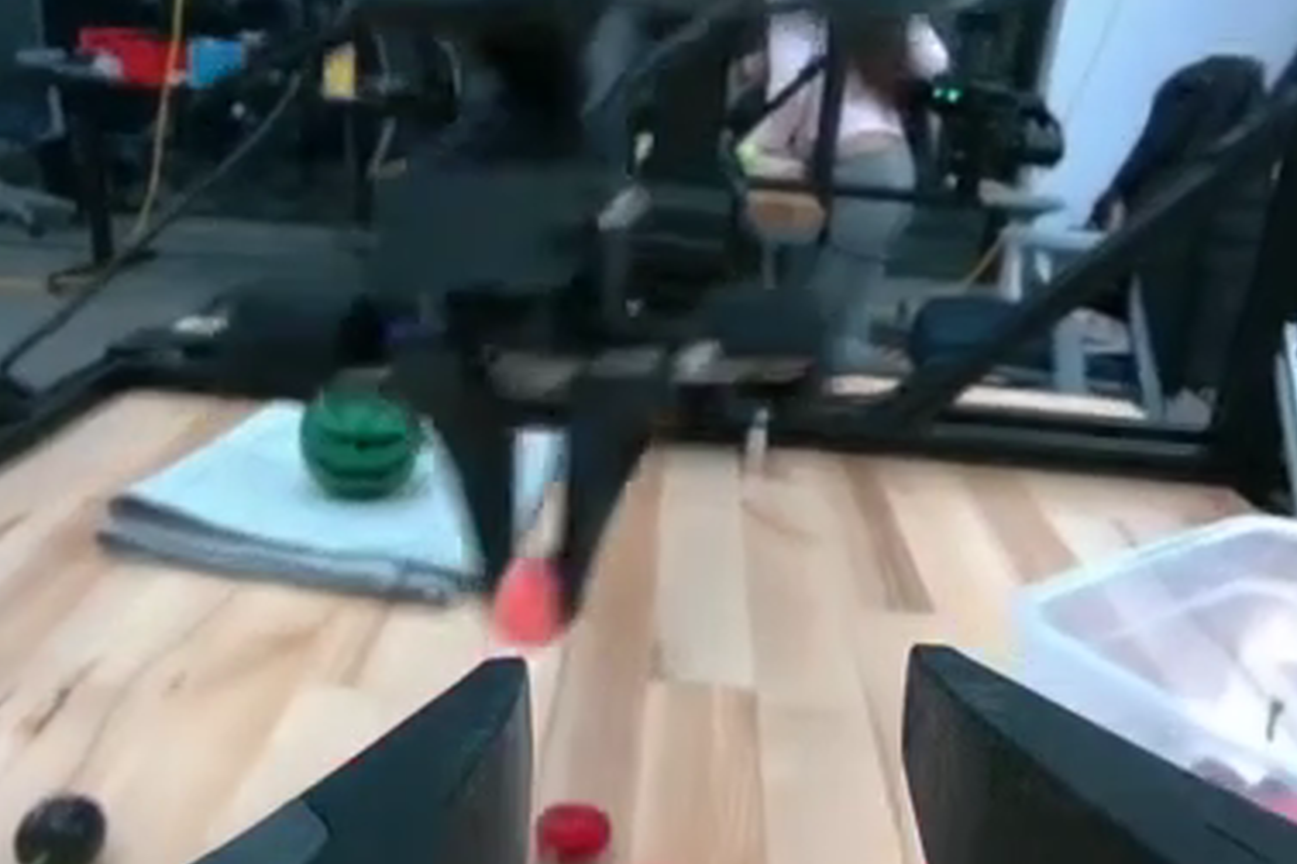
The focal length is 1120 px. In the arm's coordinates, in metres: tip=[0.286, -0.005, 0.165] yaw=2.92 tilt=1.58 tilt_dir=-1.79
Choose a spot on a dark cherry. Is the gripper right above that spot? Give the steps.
Dark cherry: pixel (60, 841)
Spot straight below the gripper: below the image
Gap right in the image ≈ -0.154 m
Gap up in the image ≈ 0.167 m
Image right, in the arm's axes = (cos(yaw), sin(yaw)) = (cos(2.92), sin(2.92)) = (-0.976, 0.220)
Image up, in the arm's axes = (-sin(yaw), cos(yaw)) = (-0.220, -0.976)
Move = gap right × image right + gap up × image up = -0.154 × (-0.976, 0.220) + 0.167 × (-0.220, -0.976) = (0.114, -0.197) m
New position = tip + move = (0.286, -0.005) + (0.114, -0.197) = (0.400, -0.202) m
Distance to move = √(0.114² + (-0.197)²) = 0.228 m
Lined up (within 0.02 m)? 0.228 ≥ 0.02, so no
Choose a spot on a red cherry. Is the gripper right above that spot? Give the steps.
Red cherry: pixel (572, 824)
Spot straight below the gripper: below the image
Gap right in the image ≈ -0.009 m
Gap up in the image ≈ 0.194 m
Image right, in the arm's axes = (cos(yaw), sin(yaw)) = (cos(2.92), sin(2.92)) = (-0.976, 0.220)
Image up, in the arm's axes = (-sin(yaw), cos(yaw)) = (-0.220, -0.976)
Move = gap right × image right + gap up × image up = -0.009 × (-0.976, 0.220) + 0.194 × (-0.220, -0.976) = (-0.034, -0.191) m
New position = tip + move = (0.286, -0.005) + (-0.034, -0.191) = (0.252, -0.196) m
Distance to move = √((-0.034)² + (-0.191)²) = 0.194 m
Lined up (within 0.02 m)? 0.194 ≥ 0.02, so no
